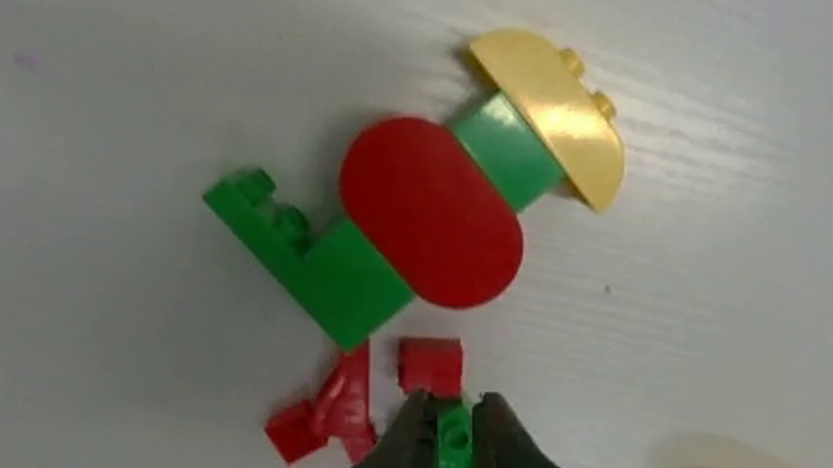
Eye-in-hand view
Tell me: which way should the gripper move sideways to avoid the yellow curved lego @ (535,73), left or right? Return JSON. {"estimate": "left"}
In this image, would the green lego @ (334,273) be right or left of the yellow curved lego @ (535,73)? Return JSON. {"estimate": "left"}
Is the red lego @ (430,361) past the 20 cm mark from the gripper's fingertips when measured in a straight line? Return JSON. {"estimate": false}
